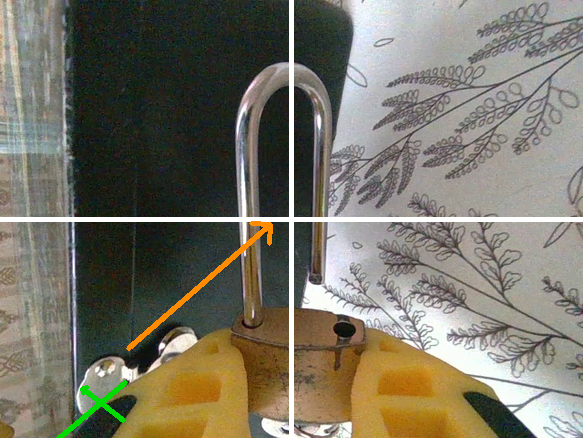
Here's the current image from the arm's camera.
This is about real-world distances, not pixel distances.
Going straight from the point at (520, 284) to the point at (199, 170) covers 3.5 inches.
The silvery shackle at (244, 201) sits 3.4 inches from the camera.
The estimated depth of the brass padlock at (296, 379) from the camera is 3.4 inches.
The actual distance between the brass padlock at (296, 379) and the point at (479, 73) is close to 3.6 inches.
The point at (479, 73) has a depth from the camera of 3.7 inches.
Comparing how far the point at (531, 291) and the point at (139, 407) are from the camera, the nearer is the point at (139, 407).
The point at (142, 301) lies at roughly 4.0 inches from the camera.
